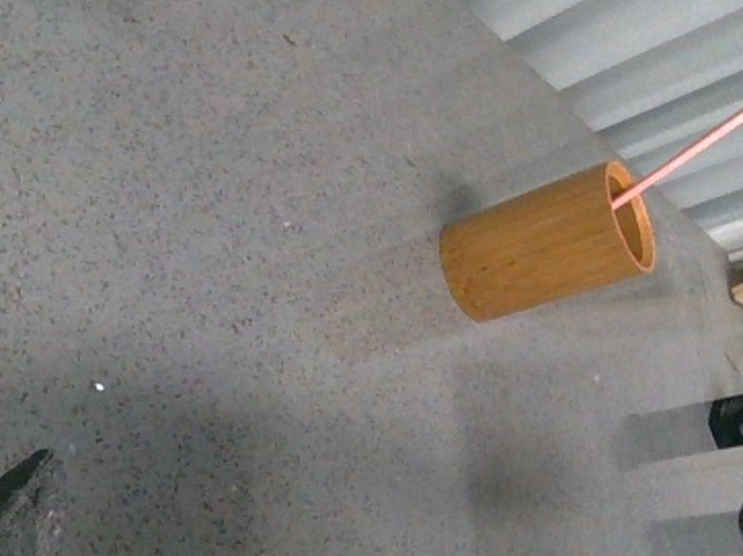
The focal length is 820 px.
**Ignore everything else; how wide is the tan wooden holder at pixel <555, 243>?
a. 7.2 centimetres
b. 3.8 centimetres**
a

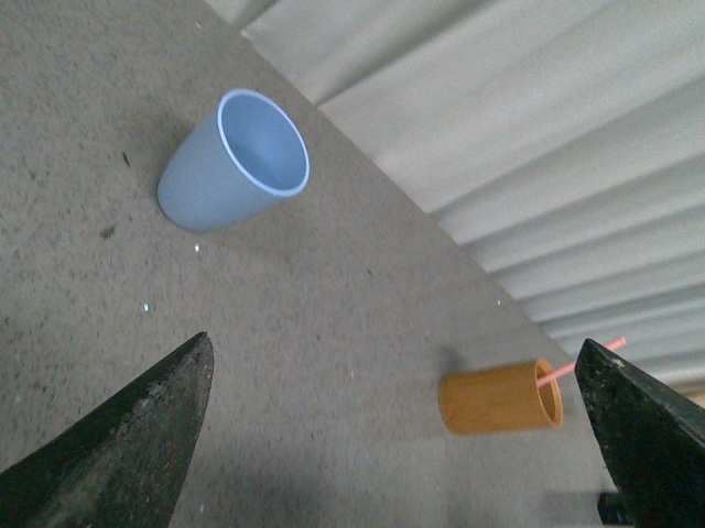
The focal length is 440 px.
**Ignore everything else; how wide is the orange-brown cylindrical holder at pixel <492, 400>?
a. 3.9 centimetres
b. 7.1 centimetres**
b

